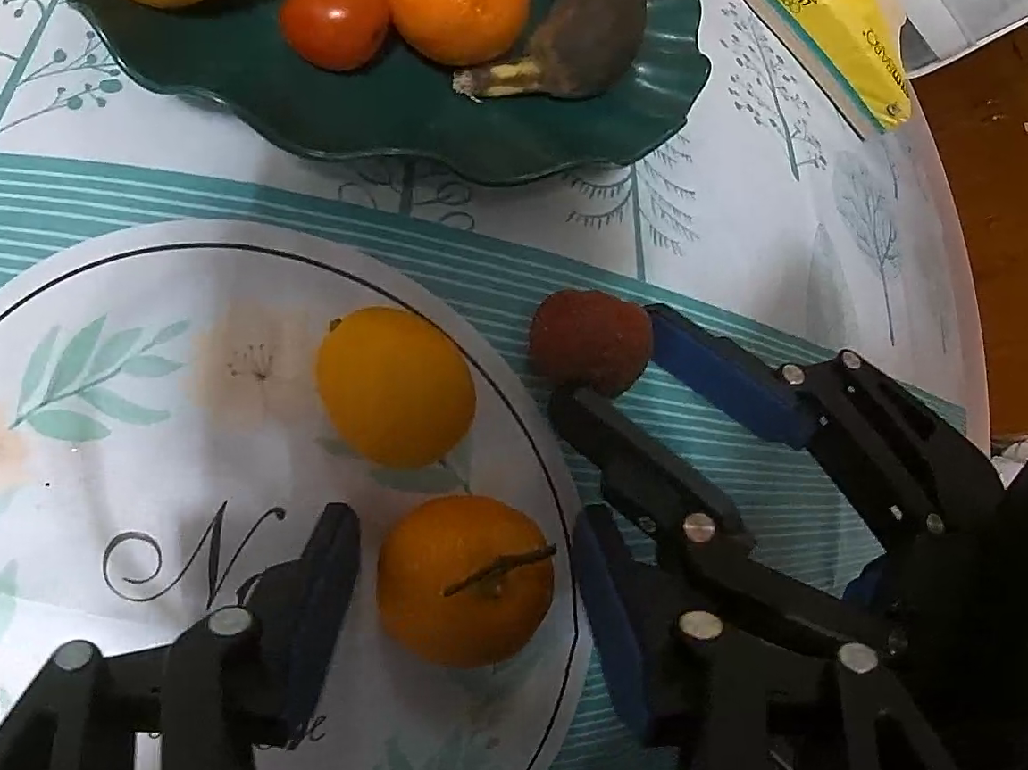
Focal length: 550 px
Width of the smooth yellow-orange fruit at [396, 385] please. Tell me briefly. The smooth yellow-orange fruit at [396, 385] is roughly 36 mm across.
